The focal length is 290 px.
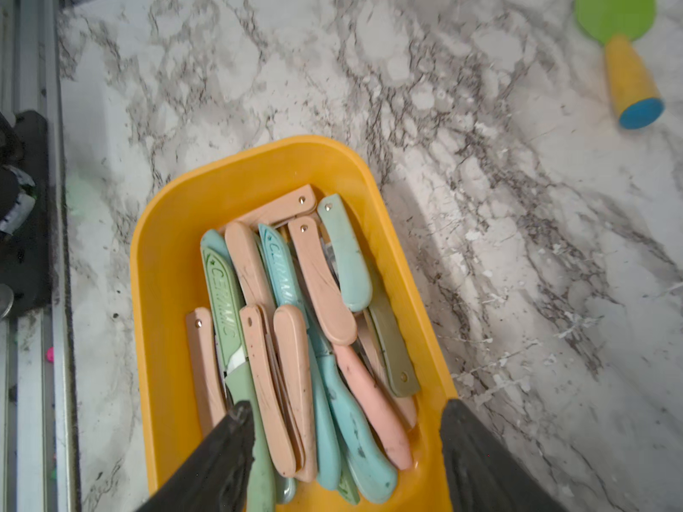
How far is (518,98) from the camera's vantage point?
0.27m

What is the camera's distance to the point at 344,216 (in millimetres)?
217

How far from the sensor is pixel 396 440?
0.18m

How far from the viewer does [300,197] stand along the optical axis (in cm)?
23.1

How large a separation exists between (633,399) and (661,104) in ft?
0.66

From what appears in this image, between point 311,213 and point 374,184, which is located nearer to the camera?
point 374,184

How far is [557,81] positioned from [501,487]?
33.5 cm

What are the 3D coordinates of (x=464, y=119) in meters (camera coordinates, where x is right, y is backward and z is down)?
(0.114, -0.267, -0.119)

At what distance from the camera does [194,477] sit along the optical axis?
0.210 feet

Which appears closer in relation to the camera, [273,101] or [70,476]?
[70,476]

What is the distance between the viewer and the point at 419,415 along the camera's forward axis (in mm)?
198

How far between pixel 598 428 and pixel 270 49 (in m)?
0.42

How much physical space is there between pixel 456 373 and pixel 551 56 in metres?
0.29

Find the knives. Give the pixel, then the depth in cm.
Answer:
(318, 284), 20.6 cm

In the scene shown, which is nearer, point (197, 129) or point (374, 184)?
point (374, 184)

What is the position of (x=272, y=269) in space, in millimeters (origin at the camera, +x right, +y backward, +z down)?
(-50, -208, 9)

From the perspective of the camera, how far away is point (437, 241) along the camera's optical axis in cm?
23.8

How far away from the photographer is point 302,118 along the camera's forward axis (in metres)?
0.28
